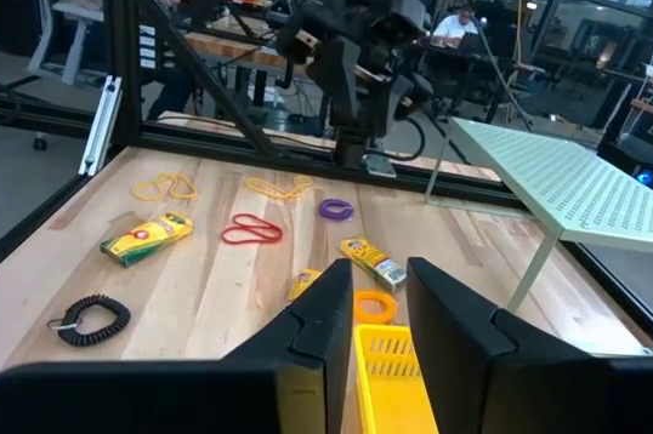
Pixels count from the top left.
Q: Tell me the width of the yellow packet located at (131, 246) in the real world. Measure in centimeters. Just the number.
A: 3.4
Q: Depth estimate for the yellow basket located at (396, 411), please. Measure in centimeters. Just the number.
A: 32.4
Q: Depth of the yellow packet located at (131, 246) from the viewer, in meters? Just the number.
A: 0.400
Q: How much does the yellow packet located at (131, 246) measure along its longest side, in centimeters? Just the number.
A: 9.3
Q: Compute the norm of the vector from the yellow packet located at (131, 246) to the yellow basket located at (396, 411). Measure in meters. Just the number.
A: 0.302
